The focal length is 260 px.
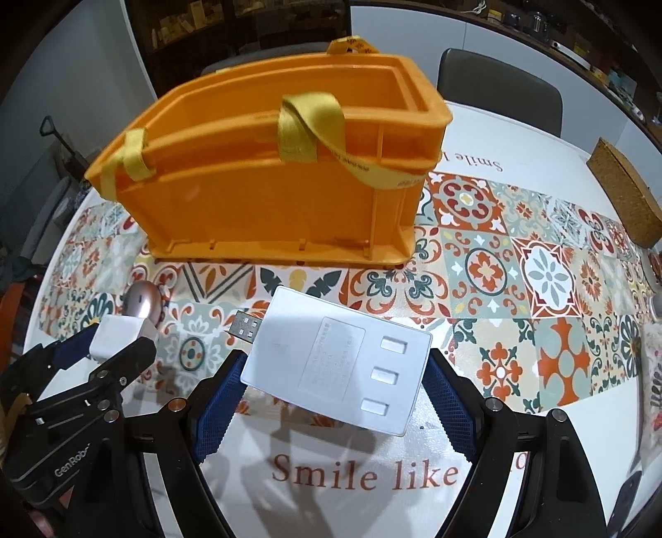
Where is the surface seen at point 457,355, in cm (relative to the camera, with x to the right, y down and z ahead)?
(10.3, 5.9, 19.1)

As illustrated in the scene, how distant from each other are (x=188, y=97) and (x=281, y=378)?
347mm

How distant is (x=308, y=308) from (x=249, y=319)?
0.093 ft

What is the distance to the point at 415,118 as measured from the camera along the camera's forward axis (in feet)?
0.339

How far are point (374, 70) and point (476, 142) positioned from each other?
24.2 centimetres

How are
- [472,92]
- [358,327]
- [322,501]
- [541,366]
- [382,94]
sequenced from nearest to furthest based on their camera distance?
[358,327] < [322,501] < [541,366] < [382,94] < [472,92]

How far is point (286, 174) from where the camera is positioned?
0.148m

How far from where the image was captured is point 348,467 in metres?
0.157

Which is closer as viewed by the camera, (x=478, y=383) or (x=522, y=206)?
(x=478, y=383)

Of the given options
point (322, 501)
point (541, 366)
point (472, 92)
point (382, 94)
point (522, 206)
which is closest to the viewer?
point (322, 501)

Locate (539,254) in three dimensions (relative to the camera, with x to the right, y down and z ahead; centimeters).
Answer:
(24.3, -3.6, 23.1)

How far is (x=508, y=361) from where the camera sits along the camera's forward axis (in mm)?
183

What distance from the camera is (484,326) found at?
200 millimetres

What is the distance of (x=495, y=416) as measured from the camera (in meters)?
0.064

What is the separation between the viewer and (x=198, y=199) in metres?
0.173

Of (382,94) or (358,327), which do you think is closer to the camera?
(358,327)

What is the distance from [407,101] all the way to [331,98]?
8.2cm

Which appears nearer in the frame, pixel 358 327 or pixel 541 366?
pixel 358 327

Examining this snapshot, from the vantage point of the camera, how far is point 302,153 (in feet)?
0.383

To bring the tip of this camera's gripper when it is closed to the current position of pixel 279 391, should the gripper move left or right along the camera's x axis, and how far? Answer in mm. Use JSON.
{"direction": "left", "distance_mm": 24}

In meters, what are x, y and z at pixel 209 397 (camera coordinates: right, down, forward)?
(-0.045, 0.041, 0.078)

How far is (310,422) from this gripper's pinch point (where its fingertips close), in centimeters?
8.5

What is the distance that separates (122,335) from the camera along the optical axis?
0.379ft

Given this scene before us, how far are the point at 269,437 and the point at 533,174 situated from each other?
1.673 feet

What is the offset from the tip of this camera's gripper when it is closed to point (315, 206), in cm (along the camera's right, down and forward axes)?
(-1.5, -9.4, 5.2)

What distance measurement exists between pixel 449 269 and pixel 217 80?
0.345m

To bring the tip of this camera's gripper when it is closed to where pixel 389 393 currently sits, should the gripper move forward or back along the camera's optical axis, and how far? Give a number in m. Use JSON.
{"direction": "back", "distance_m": 0.031}
